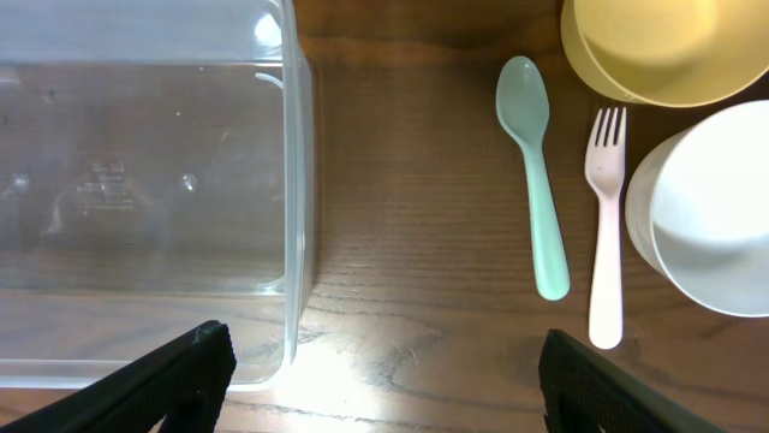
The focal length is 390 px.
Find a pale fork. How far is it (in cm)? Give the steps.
Pixel: (607, 229)
Edge pixels: (601, 348), (606, 107)
Span in the image = √((606 − 601)² + (348 − 107)²) = 241 px
True span ≈ 16.2 cm
Depth = focal length × true span / span in the image = 390 × 16.2 / 241 = 26.2 cm
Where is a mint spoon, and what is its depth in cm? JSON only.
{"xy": [535, 181], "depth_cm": 25.7}
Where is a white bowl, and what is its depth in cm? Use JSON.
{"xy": [709, 217], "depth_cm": 25.7}
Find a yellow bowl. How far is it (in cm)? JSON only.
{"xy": [661, 48], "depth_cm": 25.0}
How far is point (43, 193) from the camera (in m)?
0.270
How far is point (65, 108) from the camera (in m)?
0.264
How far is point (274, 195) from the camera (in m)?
0.267
